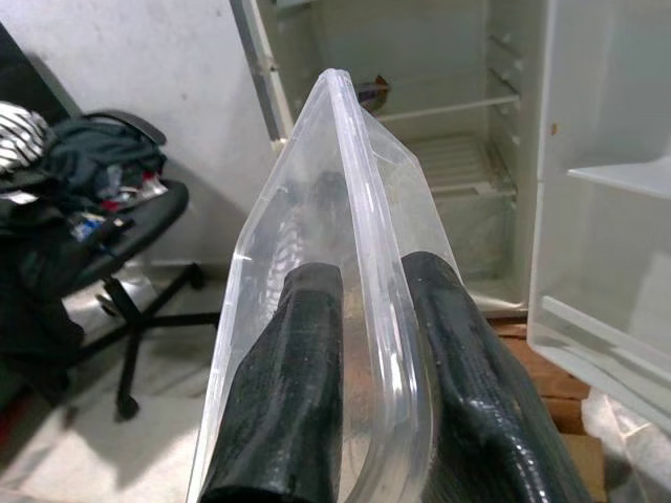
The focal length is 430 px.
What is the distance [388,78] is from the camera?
94.9cm

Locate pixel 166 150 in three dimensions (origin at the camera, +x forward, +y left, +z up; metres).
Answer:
(1.279, 0.510, 0.286)

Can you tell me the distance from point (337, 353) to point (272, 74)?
670 mm

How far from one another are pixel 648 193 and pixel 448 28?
22.83 inches

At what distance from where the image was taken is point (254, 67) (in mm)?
656

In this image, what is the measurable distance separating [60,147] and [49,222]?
22.3cm

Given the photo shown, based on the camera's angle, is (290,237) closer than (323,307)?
No

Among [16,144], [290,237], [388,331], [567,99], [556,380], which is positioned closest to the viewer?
[388,331]

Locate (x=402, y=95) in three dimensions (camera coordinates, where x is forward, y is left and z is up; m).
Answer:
(0.778, -0.124, 0.275)

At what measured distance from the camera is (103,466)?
1.008m

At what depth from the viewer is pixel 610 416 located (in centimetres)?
86.6

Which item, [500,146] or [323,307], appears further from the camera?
[500,146]

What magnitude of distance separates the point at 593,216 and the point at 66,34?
4.365 feet

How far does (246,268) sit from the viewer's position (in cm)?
21.0

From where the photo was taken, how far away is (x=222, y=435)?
0.060m

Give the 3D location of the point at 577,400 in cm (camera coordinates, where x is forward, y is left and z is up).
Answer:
(78.8, -45.6, -29.4)

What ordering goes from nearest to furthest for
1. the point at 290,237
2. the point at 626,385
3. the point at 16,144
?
the point at 290,237 → the point at 626,385 → the point at 16,144

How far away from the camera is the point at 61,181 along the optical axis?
0.973 m

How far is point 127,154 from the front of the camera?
1.061 meters

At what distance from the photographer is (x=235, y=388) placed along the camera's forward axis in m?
0.065

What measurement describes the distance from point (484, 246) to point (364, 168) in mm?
849

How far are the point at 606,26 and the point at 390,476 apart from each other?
53.7 centimetres

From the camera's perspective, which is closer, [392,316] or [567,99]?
[392,316]
